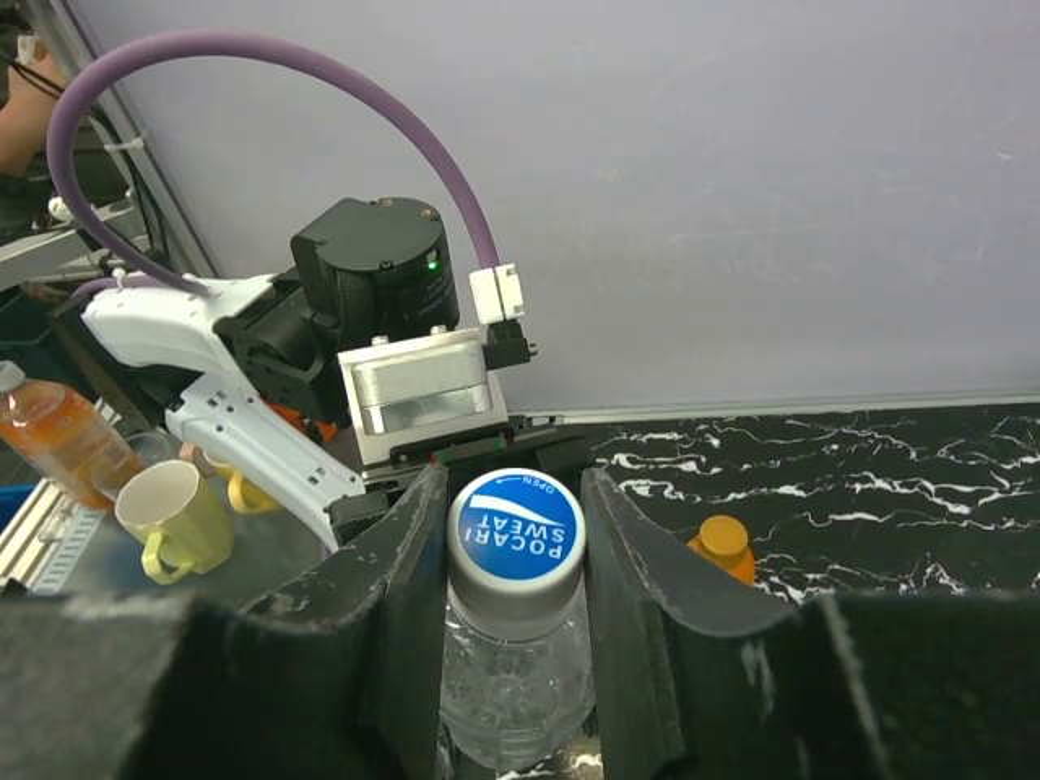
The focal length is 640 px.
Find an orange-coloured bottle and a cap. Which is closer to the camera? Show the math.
Orange-coloured bottle: at (52, 426), depth ≈ 68.6 cm
Cap: at (514, 520), depth ≈ 12.7 cm
Comparison: 12.7 < 68.6
Closer to the camera: cap
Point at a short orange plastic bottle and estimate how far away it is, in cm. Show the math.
Position in the image: (720, 540)
Edge pixels: (700, 525), (753, 559)
Span in pixels = √((753 - 700)² + (559 - 525)²) = 63 px
Real span ≈ 5.3 cm
Distance from the camera = focal length × real span / span in pixels = 640 × 5.3 / 63 = 53.8 cm
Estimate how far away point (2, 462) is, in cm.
202.2
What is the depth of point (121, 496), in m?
0.64
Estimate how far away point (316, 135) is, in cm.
61.8
